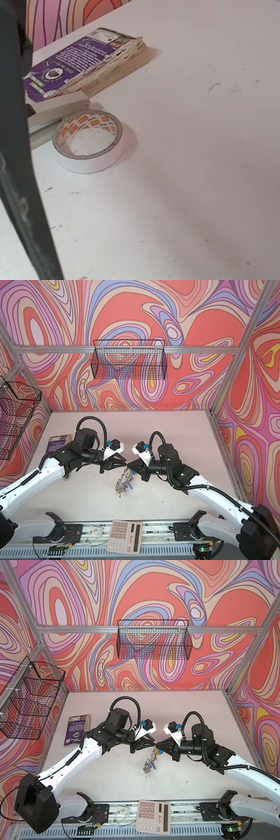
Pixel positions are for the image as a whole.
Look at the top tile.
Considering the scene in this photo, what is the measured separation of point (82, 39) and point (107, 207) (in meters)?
0.347

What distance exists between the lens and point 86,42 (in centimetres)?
60.5

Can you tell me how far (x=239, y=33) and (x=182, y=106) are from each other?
7.18 inches

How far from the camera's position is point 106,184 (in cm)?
41.4

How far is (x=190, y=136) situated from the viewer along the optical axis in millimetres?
466

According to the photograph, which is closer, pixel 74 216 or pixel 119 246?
pixel 119 246

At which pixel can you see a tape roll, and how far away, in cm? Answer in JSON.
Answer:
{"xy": [87, 141], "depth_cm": 44.7}

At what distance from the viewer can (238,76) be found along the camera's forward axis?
546 mm

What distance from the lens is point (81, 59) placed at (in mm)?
563

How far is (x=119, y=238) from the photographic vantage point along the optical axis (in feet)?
1.188

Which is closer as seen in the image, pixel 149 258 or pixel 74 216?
pixel 149 258

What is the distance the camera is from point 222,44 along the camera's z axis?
23.79 inches

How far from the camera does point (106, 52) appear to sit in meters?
0.565

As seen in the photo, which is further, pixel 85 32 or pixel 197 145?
pixel 85 32

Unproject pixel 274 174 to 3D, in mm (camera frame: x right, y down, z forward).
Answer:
(127, 37, 421)

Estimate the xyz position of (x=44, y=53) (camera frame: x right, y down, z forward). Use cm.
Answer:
(-18.0, -15.9, 63.5)

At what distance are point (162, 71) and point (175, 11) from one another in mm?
180

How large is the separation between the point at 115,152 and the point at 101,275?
14.8 centimetres
